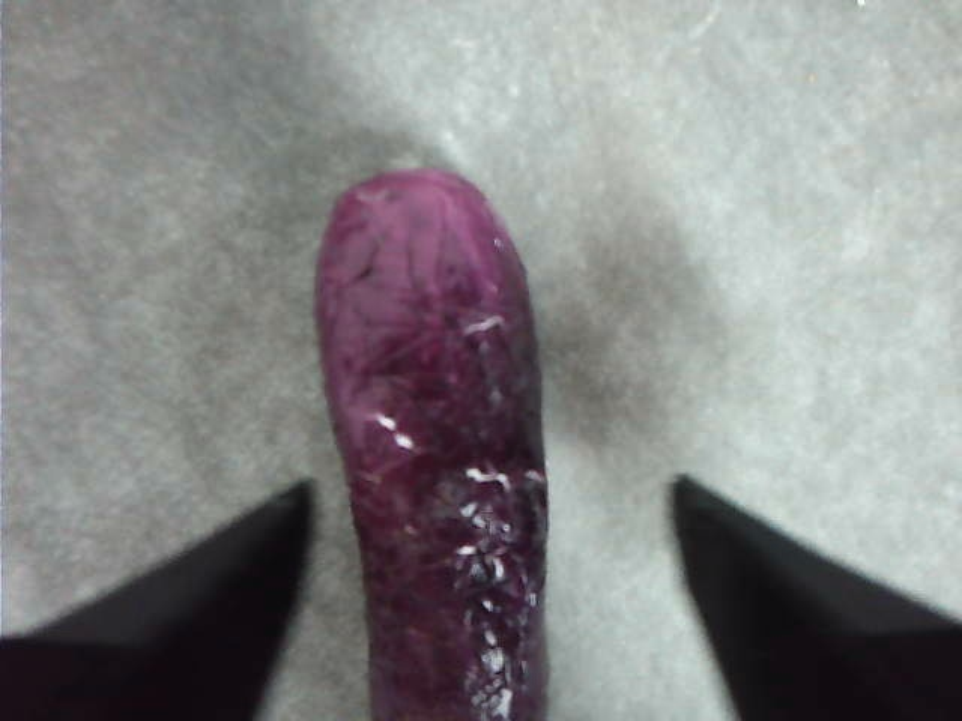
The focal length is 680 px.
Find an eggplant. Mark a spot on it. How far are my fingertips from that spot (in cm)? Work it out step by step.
Where the fingertips would meet: at (492, 499), depth ≈ 13.3 cm
Eggplant: at (438, 497), depth ≈ 11.0 cm
Forward = object depth - fingertip depth = 11.0 - 13.3 = -2.3 cm
Right of the fingertips ≈ -0.9 cm
Down from the fingertips ≈ -0.5 cm
Total distance = sqrt(forward^2 + right^2 + down^2) = sqrt((-2.3)^2 + (-0.9)^2 + (-0.5)^2) = 2.5 cm
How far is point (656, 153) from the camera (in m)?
0.152
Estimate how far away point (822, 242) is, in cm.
15.6
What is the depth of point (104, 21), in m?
0.141
